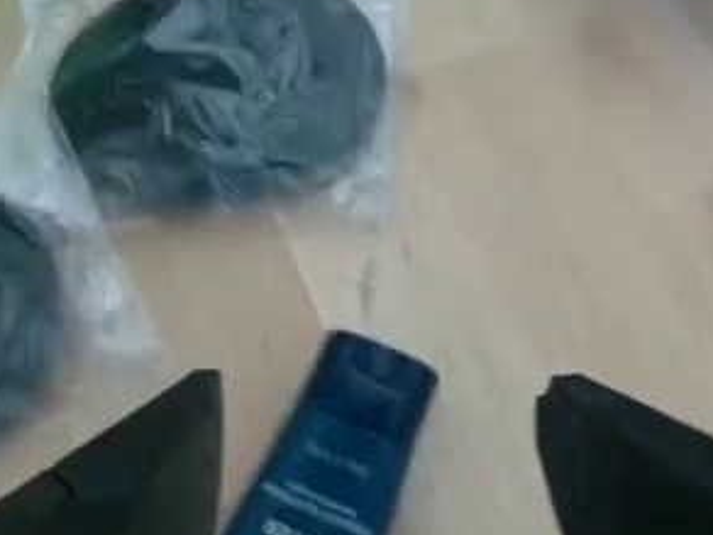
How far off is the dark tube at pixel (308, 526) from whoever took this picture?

6.6 inches

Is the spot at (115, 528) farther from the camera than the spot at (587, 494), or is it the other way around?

The spot at (587, 494)

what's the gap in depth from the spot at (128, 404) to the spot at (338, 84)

1.2 inches

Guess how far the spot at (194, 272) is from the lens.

8.3 inches

